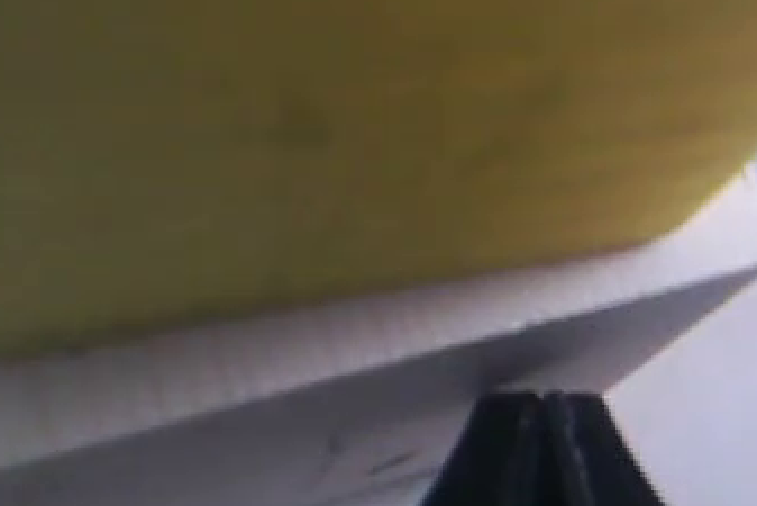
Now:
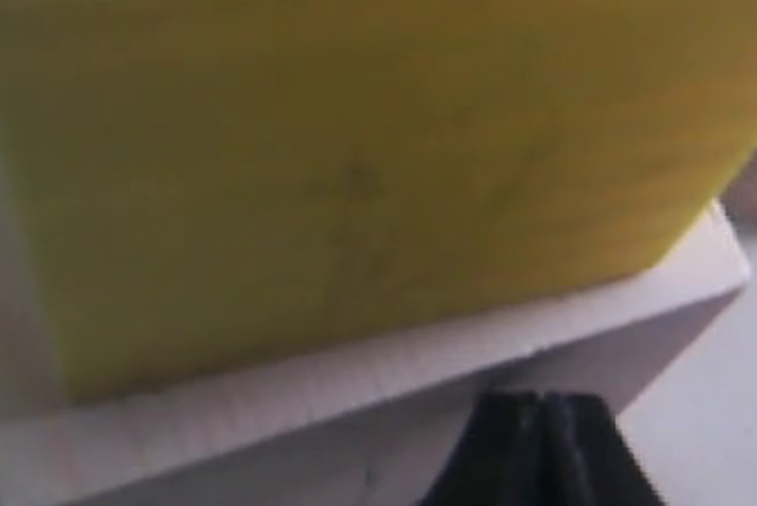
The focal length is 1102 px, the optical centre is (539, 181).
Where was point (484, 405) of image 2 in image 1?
on the gripper
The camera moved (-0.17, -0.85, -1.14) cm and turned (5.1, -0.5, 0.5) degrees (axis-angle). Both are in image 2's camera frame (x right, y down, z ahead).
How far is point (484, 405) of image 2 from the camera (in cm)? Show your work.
Match in image 1: it moves with the camera, so can't triangulate
Estimated depth ≈ 11.1 cm
